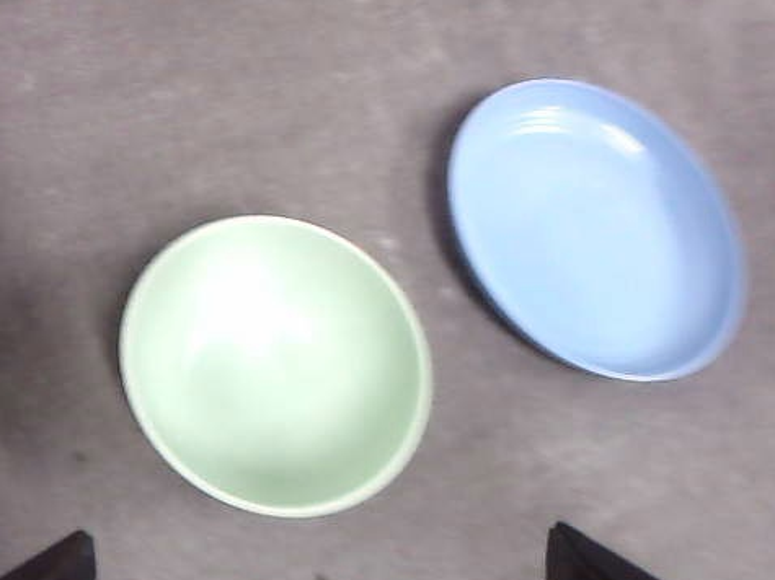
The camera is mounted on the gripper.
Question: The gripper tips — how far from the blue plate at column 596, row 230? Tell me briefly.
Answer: My estimate: 40.2cm.

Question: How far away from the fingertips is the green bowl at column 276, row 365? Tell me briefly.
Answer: approx 24.4cm

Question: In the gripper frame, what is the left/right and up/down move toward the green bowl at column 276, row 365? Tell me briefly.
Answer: It's 2.4cm left and 5.4cm down in the gripper's frame.

